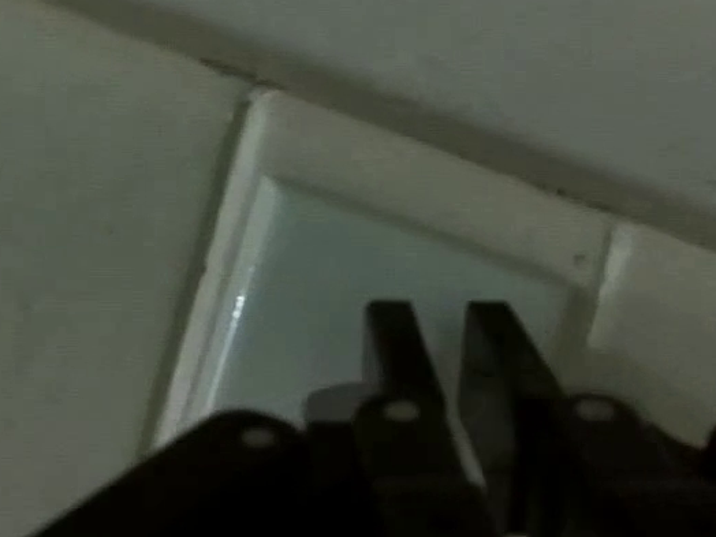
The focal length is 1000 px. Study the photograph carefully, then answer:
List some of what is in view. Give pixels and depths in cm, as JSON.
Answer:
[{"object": "switch", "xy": [288, 249], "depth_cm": 18.0}]

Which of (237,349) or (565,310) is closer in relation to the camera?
(237,349)

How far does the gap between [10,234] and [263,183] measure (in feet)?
0.149

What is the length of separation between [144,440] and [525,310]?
0.078 metres

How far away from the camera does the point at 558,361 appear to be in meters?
0.207

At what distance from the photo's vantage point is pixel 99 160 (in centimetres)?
16.8

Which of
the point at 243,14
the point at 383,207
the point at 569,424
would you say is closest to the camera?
the point at 569,424

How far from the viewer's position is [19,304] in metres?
0.163

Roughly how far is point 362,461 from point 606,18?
0.353 ft

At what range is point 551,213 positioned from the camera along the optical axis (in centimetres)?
20.6

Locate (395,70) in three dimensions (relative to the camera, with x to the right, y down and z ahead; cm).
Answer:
(0.6, -3.4, 17.1)

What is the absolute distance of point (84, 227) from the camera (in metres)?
0.167

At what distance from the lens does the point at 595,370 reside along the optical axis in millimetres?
214

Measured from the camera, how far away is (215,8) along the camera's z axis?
158mm

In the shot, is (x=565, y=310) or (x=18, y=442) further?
(x=565, y=310)

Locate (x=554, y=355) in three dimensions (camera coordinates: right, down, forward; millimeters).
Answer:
(39, 17, 206)

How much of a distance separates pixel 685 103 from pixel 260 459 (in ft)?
0.398

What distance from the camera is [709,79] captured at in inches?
7.80
